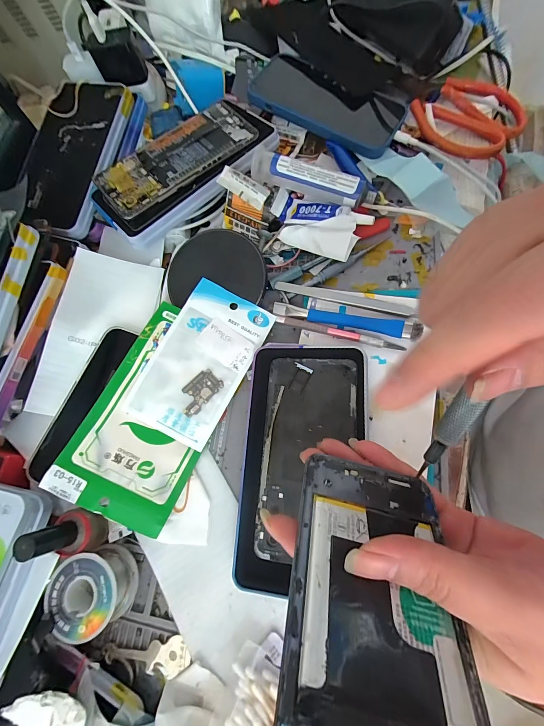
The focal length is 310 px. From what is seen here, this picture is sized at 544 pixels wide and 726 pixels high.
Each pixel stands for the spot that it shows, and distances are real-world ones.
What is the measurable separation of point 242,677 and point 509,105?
1.915 feet

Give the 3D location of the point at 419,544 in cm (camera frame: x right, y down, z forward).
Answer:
(6.4, 8.0, 13.7)

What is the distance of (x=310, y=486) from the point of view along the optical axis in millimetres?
172

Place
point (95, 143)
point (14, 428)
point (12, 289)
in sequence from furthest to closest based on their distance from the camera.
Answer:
1. point (95, 143)
2. point (14, 428)
3. point (12, 289)

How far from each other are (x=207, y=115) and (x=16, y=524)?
0.410 meters

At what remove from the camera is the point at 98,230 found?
0.341 metres

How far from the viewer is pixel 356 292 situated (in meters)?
0.294

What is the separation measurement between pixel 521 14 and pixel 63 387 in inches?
38.79

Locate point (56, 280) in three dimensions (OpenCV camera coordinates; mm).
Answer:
(-202, -77, 293)

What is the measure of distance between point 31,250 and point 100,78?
0.272 metres

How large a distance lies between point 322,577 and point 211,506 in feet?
0.487

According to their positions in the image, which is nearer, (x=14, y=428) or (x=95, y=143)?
(x=14, y=428)

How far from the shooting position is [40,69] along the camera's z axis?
0.445m

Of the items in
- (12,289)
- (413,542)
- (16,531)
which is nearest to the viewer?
(413,542)

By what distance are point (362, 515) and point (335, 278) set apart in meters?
0.219

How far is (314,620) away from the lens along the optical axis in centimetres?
12.4

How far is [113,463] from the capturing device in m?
0.257

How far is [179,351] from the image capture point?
27.9cm

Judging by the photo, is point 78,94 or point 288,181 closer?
point 288,181

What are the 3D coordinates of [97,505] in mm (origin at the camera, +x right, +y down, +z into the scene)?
(-136, 111, 244)

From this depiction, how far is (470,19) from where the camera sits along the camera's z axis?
0.337 m

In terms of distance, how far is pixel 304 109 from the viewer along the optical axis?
367mm

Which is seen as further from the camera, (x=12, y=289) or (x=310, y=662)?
(x=12, y=289)
